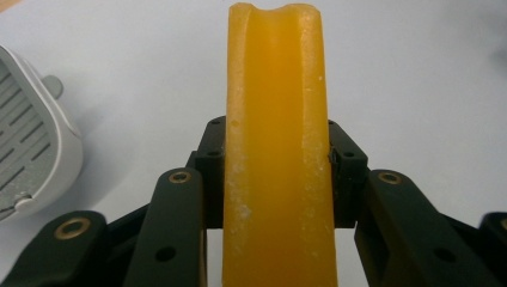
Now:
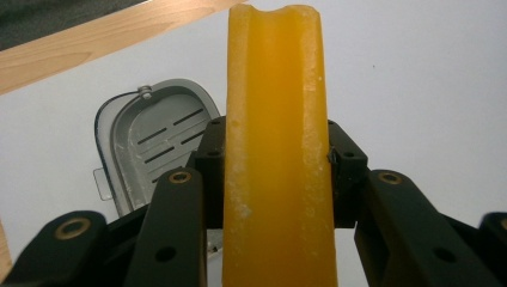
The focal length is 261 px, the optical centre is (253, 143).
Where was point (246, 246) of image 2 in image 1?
moved
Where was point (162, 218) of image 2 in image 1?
on the gripper
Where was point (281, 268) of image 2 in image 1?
moved
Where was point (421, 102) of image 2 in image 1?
hidden
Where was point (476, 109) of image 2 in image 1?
[331, 12]
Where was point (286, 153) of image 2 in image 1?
moved
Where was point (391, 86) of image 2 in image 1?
hidden
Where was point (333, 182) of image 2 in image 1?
on the gripper
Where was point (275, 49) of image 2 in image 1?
moved
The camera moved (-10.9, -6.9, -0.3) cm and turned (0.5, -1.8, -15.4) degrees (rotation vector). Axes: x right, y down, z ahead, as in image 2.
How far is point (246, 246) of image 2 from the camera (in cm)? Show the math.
In image 1: it moved, so can't triangulate
Depth ≈ 7.4 cm
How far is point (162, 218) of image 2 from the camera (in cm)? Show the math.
In image 1: it moves with the camera, so can't triangulate
Depth ≈ 6.1 cm
